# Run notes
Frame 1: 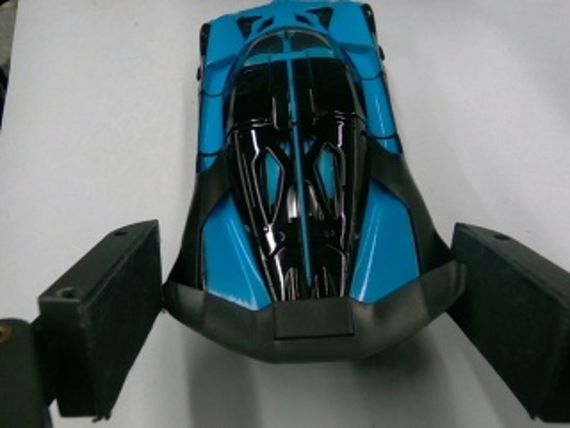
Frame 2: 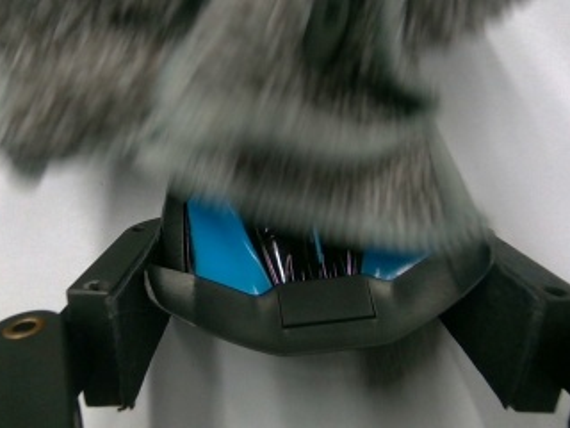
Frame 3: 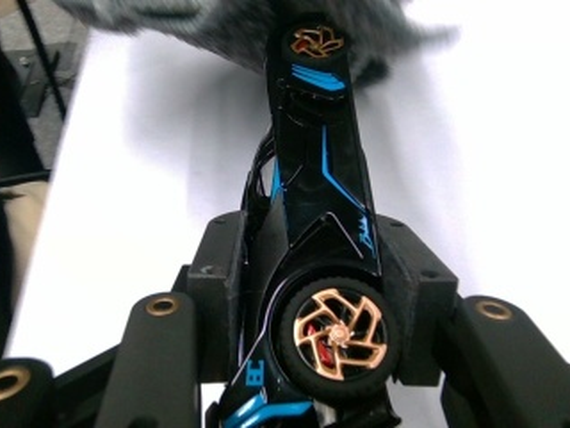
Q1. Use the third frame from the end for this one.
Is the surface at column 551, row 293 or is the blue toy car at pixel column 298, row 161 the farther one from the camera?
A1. The blue toy car at pixel column 298, row 161.

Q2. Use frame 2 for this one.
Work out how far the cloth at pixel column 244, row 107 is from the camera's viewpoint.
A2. 6.6 centimeters.

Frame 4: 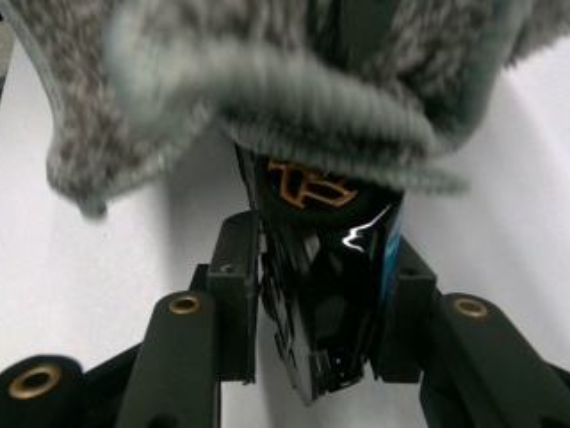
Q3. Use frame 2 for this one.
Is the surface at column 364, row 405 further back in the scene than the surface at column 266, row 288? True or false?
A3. True.

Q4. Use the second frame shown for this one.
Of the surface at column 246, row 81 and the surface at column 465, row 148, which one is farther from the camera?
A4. The surface at column 465, row 148.

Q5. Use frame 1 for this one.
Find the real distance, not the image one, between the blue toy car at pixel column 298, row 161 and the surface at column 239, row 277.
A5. 3.2 centimeters.

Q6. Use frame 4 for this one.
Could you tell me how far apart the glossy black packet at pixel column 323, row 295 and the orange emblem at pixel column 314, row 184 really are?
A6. 1.9 centimeters.

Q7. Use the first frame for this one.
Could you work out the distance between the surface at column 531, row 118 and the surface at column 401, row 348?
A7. 10.0 centimeters.

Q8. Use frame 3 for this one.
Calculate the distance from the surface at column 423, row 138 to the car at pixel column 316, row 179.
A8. 11.8 centimeters.

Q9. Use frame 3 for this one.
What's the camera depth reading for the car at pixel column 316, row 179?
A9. 9.1 centimeters.

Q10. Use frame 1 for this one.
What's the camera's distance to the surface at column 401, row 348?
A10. 11.2 centimeters.

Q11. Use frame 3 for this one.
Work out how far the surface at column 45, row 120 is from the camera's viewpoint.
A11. 112.1 centimeters.

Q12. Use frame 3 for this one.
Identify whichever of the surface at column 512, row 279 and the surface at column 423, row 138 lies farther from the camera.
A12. The surface at column 423, row 138.

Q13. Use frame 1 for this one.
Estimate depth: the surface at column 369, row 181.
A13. 9.5 centimeters.

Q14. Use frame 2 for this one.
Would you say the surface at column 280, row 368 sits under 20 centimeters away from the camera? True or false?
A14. True.

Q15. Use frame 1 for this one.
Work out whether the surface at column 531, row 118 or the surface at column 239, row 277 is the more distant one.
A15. The surface at column 531, row 118.

